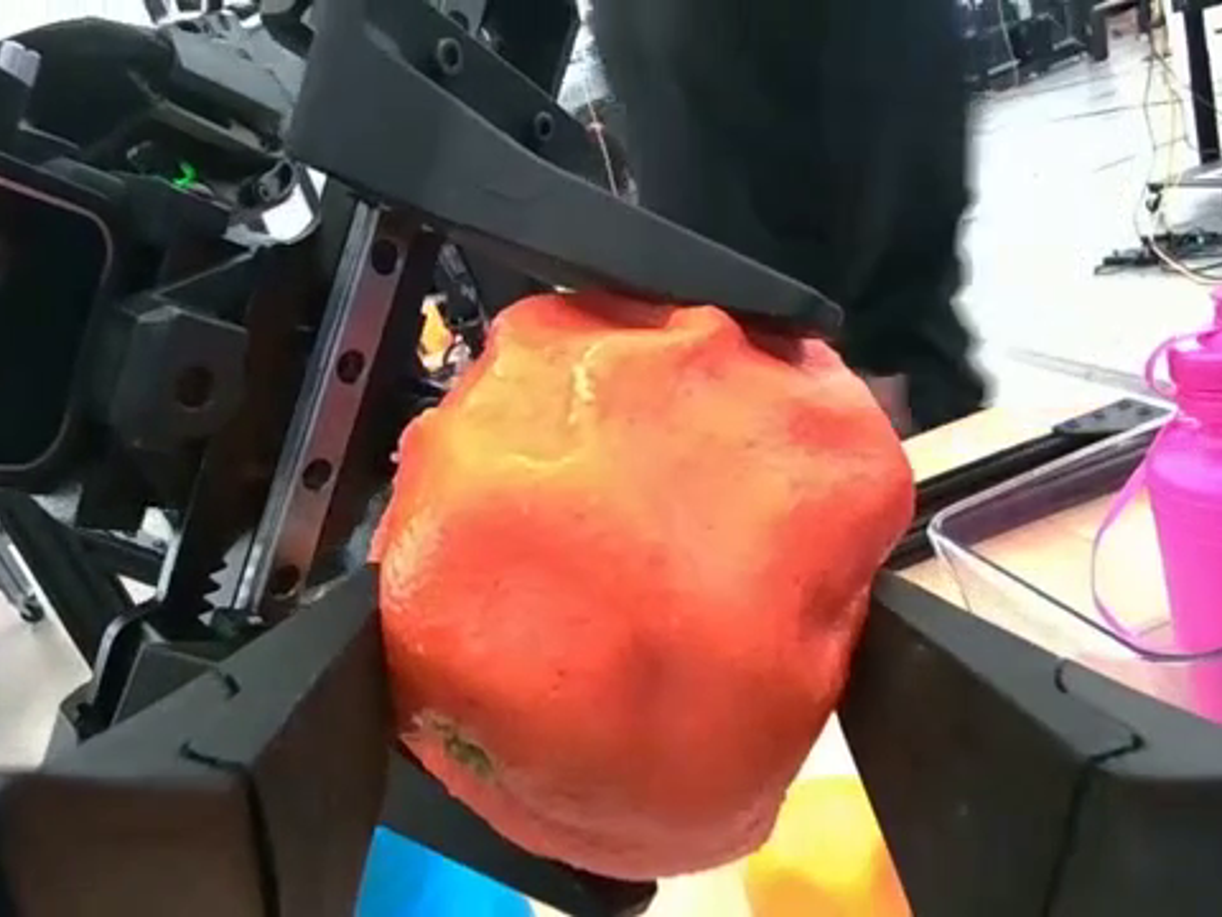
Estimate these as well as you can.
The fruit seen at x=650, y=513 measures 0.053 m across.
